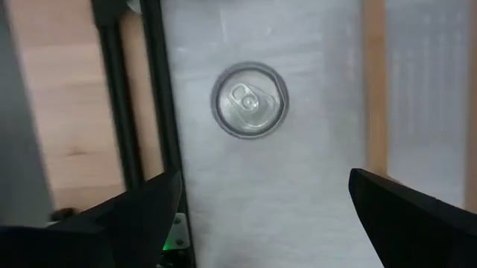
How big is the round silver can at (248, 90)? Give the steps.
True span ≈ 9.5 cm
Opposite edges: (245, 62), (254, 138)
Span in the image = √((254 − 245)² + (138 − 62)²) = 77 px
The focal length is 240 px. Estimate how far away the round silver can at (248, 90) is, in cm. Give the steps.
Depth = focal length × true span ÷ span in the image = 240 × 9.5 ÷ 77 = 29.6 cm
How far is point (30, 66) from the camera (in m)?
0.304
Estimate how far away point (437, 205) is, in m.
0.068
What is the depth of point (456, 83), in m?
0.285
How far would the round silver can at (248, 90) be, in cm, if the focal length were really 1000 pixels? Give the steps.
Depth = focal length × true span ÷ span in the image = 1000 × 9.5 ÷ 77 = 123.4 cm
